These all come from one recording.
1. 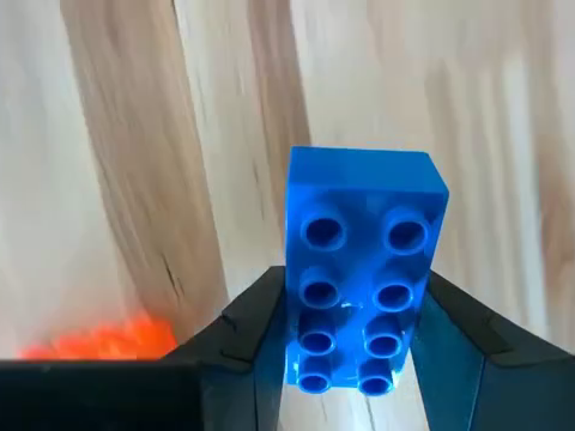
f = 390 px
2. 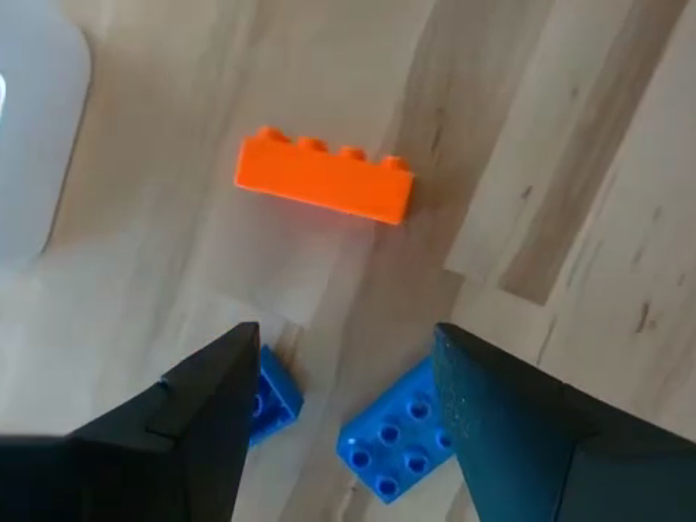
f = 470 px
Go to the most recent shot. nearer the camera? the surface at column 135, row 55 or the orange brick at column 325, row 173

the orange brick at column 325, row 173

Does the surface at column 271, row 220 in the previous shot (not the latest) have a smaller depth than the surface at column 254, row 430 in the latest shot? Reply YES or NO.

YES

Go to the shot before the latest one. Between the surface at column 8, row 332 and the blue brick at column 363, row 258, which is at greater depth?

the surface at column 8, row 332

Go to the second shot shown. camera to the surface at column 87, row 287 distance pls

21.8cm

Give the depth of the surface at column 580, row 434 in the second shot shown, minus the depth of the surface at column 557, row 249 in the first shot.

-9.2cm

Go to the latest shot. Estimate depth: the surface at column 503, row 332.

20.5cm

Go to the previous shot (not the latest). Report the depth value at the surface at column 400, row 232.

7.9cm

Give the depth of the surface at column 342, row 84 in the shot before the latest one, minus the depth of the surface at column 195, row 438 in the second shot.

9.5cm

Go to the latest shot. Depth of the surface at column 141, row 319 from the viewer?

21.7cm

